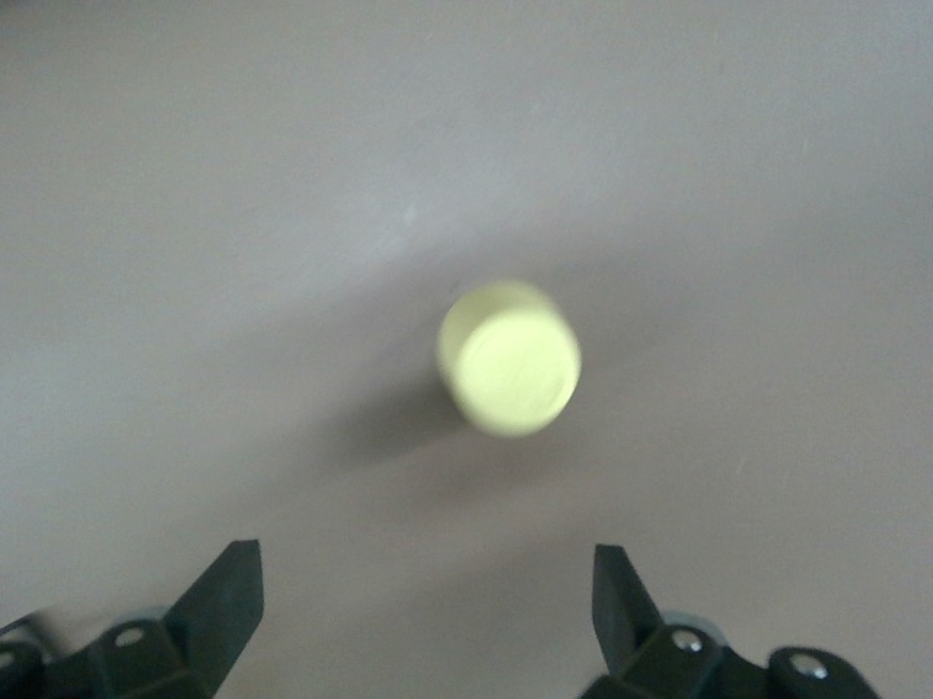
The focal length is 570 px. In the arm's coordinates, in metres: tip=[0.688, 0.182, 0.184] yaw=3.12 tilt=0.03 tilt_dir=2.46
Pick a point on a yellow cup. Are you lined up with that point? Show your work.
Yellow cup: at (506, 342)
Where the gripper would land: (443, 409)
Gap right in the picture ≈ 0.031 m
Gap up in the picture ≈ 0.051 m
Picture right, in the arm's axes = (cos(yaw), sin(yaw)) = (cos(3.12), sin(3.12)) = (-1.000, 0.022)
Picture up, in the arm's axes = (-sin(yaw), cos(yaw)) = (-0.022, -1.000)
Move = gap right · picture right + gap up · picture up = 0.031 · (-1.000, 0.022) + 0.051 · (-0.022, -1.000) = (-0.032, -0.050) m
Target = tip + move = (0.688, 0.182) + (-0.032, -0.050) = (0.656, 0.132) m
Distance to move = √((-0.032)² + (-0.050)²) = 0.059 m
Lined up (within 0.02 m)? 0.059 ≥ 0.02, so no
